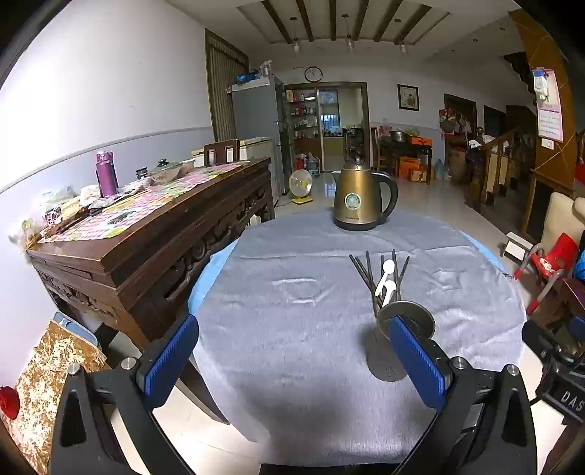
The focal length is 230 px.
Which is further off, the spot at (368, 154) or the spot at (272, 96)? Use a full sentence.

In this photo, of the spot at (368, 154) and the spot at (272, 96), the more distant one is the spot at (368, 154).

Could you tell me how far apart the spot at (446, 121) and the spot at (428, 175) really are, in meters? Use a full sentence.

Taking depth into account, the spot at (446, 121) and the spot at (428, 175) are 1.59 m apart.

Distance between the spot at (272, 96) and the spot at (301, 394) please
(in meters) Use a full sentence.

Going straight from the spot at (272, 96) to the spot at (301, 394) covers 3.18 m.

Which lies at the greater depth: the spot at (446, 121) or the spot at (318, 409)? Use a full sentence.

Measured from the camera, the farther of the spot at (446, 121) and the spot at (318, 409) is the spot at (446, 121).

camera to the spot at (279, 316) distance pls
(in meters) Use a full sentence.

The camera depth at the spot at (279, 316) is 0.41 m.

Estimate how far from the lens the spot at (301, 394) is. (in meters) Use a full sentence.

The spot at (301, 394) has a depth from the camera of 0.27 m.

From where this photo was taken, how far away is the spot at (428, 175), in meters? Use a full sentence.

The spot at (428, 175) has a depth from the camera of 3.57 m.

